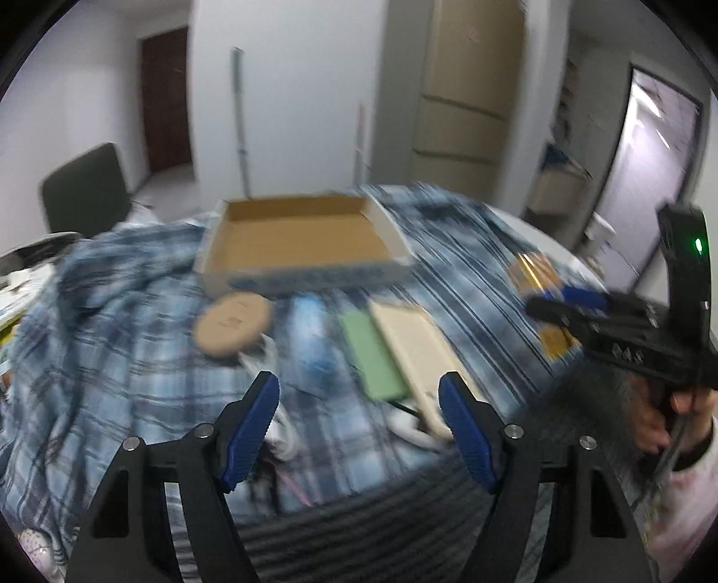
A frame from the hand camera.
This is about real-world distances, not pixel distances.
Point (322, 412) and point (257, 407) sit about 12.8 cm from each other.
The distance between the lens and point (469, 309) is 30.7 cm.
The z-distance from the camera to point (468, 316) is 29.8 cm.
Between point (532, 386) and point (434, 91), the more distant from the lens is point (434, 91).
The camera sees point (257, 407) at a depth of 8.6 cm.
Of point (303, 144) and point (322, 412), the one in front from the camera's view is point (322, 412).
